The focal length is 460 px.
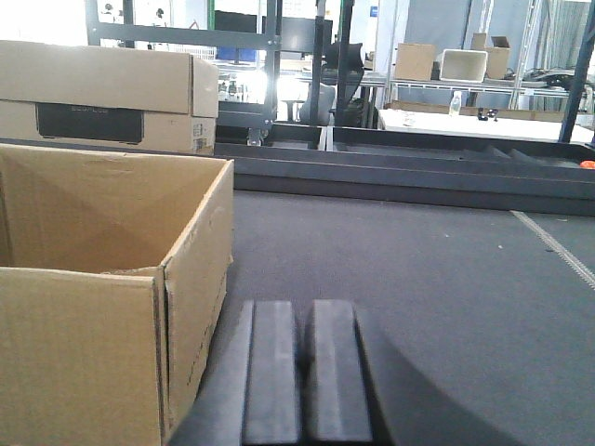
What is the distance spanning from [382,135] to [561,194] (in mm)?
966

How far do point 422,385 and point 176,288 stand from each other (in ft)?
0.90

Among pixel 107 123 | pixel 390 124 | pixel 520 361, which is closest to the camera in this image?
pixel 520 361

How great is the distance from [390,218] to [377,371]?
0.90 metres

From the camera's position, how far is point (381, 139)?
1.94m

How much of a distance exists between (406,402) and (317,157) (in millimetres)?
1220

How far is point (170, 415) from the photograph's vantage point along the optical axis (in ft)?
1.19

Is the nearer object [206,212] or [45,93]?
[206,212]

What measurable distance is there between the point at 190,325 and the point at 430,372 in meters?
0.29

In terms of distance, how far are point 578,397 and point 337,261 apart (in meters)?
0.38

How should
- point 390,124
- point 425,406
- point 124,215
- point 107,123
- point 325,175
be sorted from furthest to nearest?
point 390,124, point 107,123, point 325,175, point 124,215, point 425,406

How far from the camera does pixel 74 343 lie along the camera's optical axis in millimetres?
323

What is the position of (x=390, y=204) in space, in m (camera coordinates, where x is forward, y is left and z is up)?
(1.040, -0.212, 0.007)

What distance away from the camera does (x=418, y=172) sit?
102.5 cm

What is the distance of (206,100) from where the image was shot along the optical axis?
46.19 inches

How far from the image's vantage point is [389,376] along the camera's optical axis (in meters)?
0.08

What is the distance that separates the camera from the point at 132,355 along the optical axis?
0.32 m

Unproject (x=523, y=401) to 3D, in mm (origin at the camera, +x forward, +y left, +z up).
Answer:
(493, -241, -207)

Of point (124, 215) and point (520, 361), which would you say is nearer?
point (520, 361)

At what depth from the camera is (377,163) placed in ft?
4.25

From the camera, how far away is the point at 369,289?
2.266ft

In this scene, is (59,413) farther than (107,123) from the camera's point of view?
No

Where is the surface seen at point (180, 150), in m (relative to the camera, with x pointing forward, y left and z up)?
(1.129, 0.285, 0.140)
